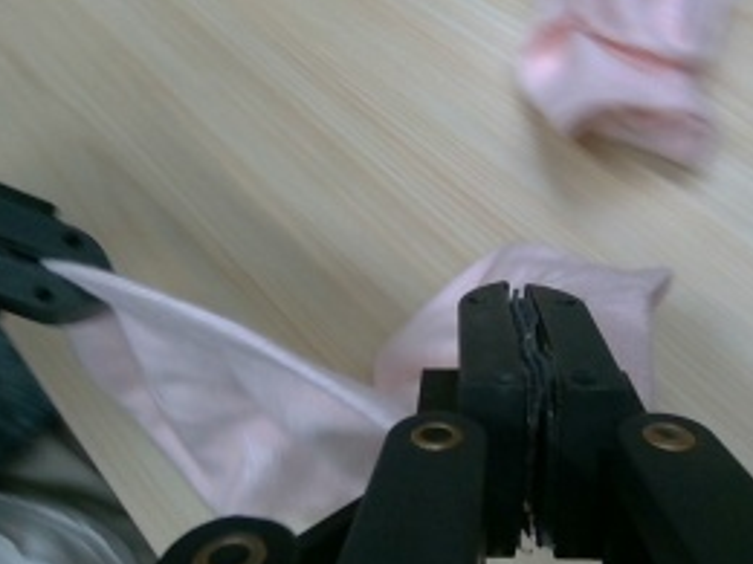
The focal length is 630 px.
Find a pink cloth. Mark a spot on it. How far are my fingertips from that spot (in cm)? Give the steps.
Where the fingertips would meet: pixel (512, 334), depth ≈ 11.2 cm
Pink cloth: pixel (632, 21), depth ≈ 20.9 cm
Ahead = object depth - fingertip depth = 20.9 - 11.2 = 9.7 cm
Right of the fingertips ≈ 4.8 cm
Down from the fingertips ≈ -9.9 cm
Total distance = √(ahead² + right² + down²) = √(9.7² + 4.8² + (-9.9)²) = 14.7 cm
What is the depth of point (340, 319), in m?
0.202
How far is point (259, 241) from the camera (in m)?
0.218
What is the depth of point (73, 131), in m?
0.256
